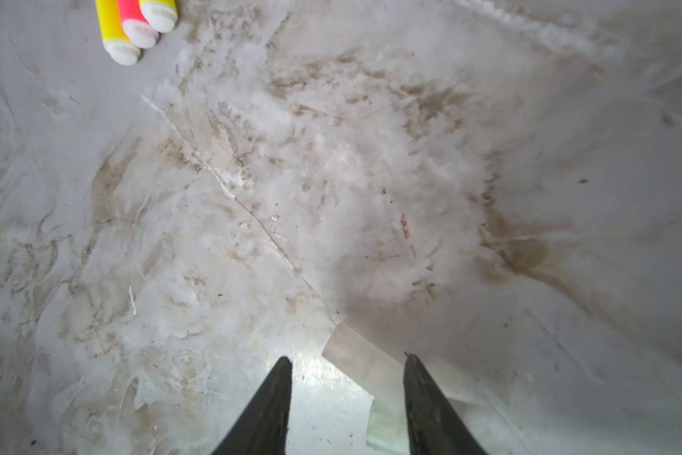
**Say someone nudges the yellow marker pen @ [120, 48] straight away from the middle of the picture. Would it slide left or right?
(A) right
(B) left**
(B)

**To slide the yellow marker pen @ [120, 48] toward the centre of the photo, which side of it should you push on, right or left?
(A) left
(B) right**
(A)

